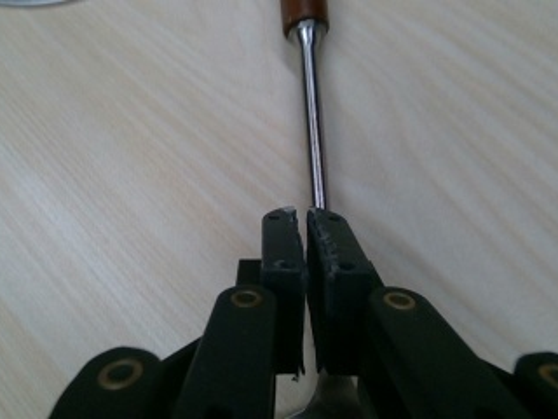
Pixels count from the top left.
Input: Work out which of pixel <290, 388> and pixel <555, 100> is closer to the camera. Return JSON.
Output: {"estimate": "pixel <290, 388>"}
Input: Camera distance of pixel <309, 58> (cm)? Return JSON.
Output: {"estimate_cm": 13.9}
Input: Find the depth of pixel <42, 248>. (Unit: cm) Return JSON.
Output: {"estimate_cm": 13.8}
